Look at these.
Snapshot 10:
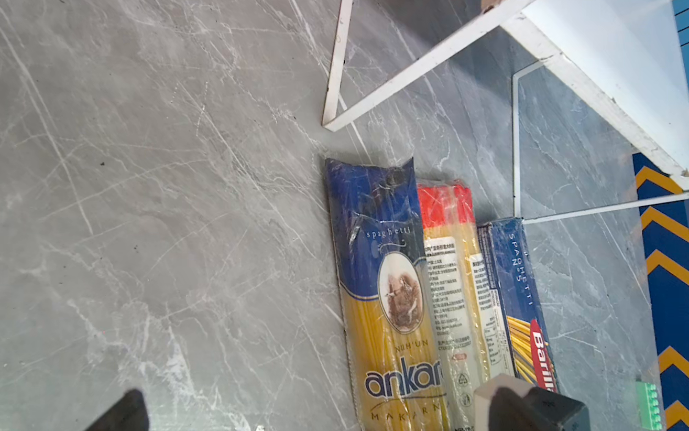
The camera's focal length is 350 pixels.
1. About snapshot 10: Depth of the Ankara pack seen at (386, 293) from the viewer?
about 10.9 inches
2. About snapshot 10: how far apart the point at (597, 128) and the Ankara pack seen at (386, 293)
about 23.6 inches
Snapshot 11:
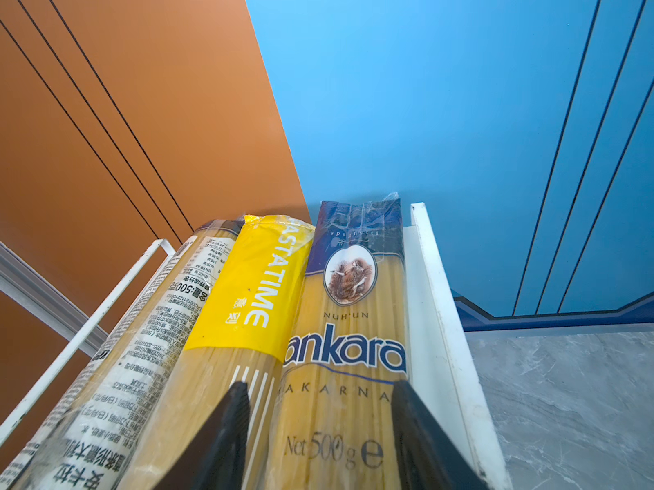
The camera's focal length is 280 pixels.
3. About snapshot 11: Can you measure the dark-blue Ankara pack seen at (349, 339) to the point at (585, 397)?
about 19.1 inches
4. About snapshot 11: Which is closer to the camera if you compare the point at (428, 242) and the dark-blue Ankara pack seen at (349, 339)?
the dark-blue Ankara pack seen at (349, 339)
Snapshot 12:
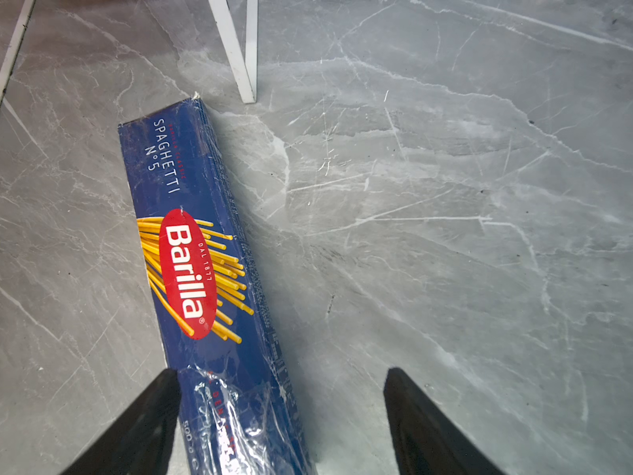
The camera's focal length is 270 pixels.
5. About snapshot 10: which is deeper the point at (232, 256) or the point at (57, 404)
the point at (232, 256)
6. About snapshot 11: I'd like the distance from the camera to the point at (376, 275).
about 7.7 inches
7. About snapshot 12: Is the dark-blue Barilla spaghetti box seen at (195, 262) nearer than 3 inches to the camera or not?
no
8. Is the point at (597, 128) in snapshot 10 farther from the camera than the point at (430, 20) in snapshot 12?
yes
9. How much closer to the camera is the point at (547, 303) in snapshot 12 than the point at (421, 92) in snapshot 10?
7.3 inches
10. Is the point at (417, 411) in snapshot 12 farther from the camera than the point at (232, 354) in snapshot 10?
no
